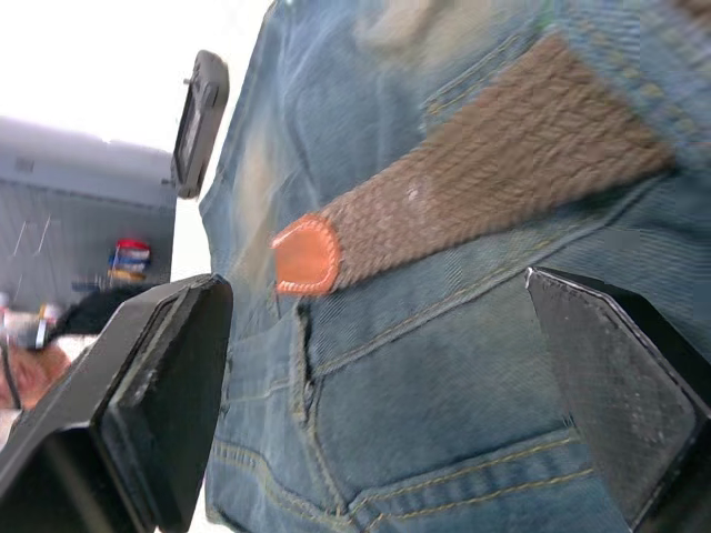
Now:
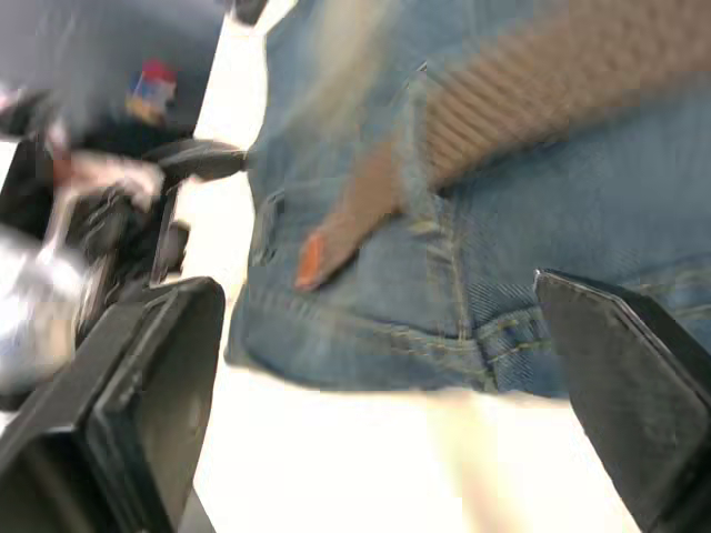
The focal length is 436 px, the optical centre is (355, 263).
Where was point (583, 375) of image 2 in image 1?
on the gripper
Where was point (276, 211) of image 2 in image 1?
hidden
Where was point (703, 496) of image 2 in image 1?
on the gripper
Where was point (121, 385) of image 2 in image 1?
on the gripper
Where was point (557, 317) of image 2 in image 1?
on the gripper
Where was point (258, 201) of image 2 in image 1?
hidden
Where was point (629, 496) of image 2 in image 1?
on the gripper
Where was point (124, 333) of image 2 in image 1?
on the gripper
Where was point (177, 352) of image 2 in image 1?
on the gripper
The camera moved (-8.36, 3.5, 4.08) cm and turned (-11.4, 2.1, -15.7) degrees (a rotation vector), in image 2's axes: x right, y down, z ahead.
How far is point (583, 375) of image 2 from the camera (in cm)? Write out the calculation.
Same point in image 1: it moves with the camera, so can't triangulate
Depth by eye ≈ 8.4 cm
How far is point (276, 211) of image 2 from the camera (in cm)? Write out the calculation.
Same point in image 1: hidden, so can't triangulate
Depth by eye ≈ 33.7 cm
